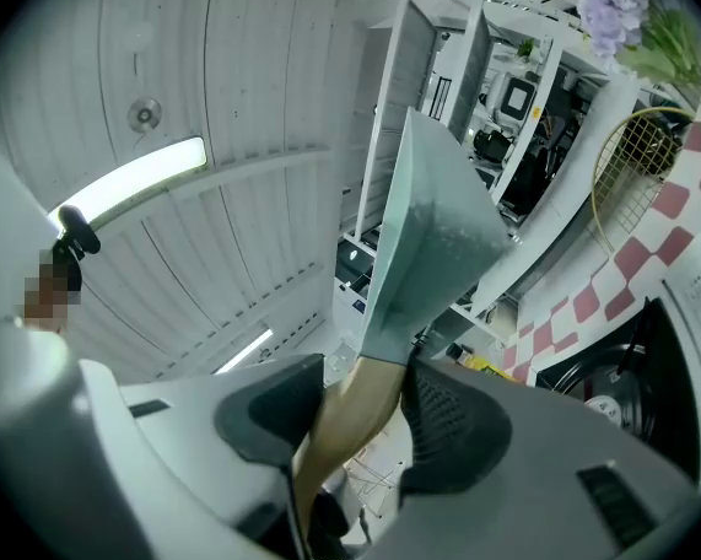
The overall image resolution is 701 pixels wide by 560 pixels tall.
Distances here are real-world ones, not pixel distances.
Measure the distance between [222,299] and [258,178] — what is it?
61.11 inches

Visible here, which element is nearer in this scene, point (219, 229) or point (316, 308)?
point (219, 229)

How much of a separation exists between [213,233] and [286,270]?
1371 millimetres

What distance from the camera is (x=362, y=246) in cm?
174.9

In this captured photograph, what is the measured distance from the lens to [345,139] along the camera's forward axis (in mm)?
1876

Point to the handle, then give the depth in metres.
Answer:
(341, 429), 0.077 metres

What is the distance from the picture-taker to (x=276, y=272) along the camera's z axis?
2.75 metres

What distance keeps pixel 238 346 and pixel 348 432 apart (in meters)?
3.62

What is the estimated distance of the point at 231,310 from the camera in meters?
2.40

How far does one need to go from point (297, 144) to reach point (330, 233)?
1.41 m

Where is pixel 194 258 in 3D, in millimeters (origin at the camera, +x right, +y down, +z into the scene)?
(-1597, -194, 1602)

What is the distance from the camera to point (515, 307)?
143.3 centimetres

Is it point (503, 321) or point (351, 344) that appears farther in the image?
point (351, 344)

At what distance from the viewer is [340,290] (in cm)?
559.8

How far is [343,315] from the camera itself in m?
4.94

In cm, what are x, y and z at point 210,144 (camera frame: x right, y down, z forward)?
(-117.3, -107.9, 110.5)

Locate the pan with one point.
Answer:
[436,245]

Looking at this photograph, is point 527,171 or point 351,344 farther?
point 351,344

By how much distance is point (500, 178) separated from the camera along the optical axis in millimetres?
727
